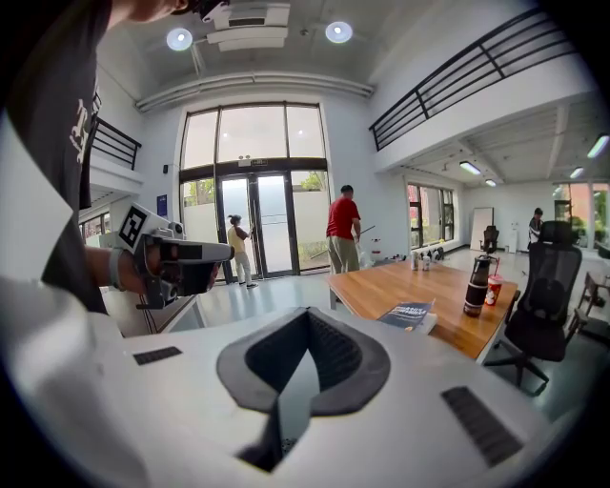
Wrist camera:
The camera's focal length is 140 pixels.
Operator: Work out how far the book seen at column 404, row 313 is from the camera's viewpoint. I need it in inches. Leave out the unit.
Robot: 18.6
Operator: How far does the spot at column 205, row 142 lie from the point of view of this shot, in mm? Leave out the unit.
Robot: 2693
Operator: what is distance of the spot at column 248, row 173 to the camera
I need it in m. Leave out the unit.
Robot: 2.972
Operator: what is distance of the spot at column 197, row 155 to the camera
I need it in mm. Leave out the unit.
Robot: 2699
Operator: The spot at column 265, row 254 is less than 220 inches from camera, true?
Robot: yes
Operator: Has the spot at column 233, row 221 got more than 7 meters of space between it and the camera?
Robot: no
